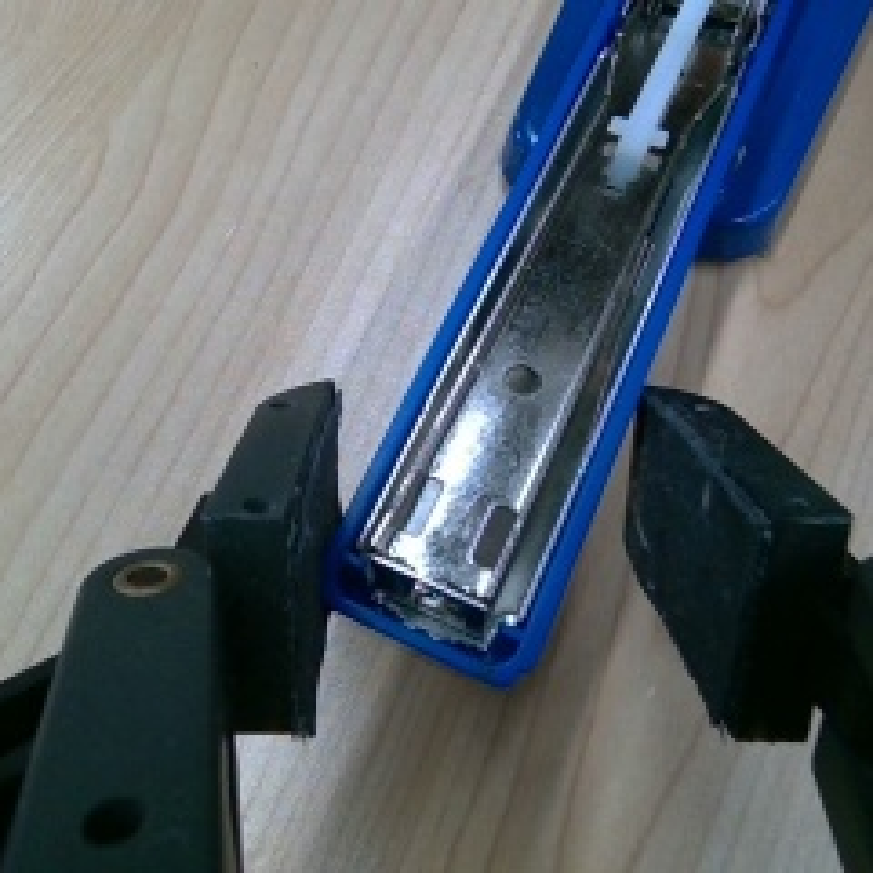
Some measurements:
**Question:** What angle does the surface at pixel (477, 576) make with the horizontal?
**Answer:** 6 degrees.

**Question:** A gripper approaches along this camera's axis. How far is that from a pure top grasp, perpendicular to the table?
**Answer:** 19 degrees.

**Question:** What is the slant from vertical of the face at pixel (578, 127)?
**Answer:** 72 degrees.

